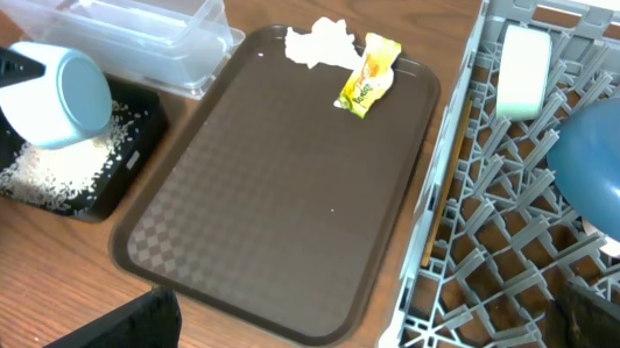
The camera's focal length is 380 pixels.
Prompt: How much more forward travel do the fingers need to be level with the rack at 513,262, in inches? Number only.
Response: 10.9

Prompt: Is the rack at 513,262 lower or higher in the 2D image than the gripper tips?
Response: higher

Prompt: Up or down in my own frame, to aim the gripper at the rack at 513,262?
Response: down

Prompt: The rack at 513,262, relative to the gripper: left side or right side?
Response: right

